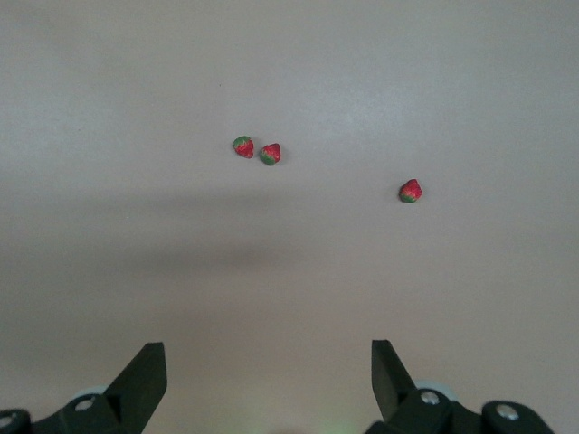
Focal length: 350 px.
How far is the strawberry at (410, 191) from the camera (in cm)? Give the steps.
Physical size ≈ 3.7 cm
Opposite edges: (400, 200), (419, 185)
Size in pixels = √((419 - 400)² + (200 - 185)²) = 24 px
Distance from the camera = focal length × physical size / size in pixels = 350 × 3.7 / 24 = 54.0 cm
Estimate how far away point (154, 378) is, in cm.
13.9
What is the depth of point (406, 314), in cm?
62.8
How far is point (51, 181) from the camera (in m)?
0.60
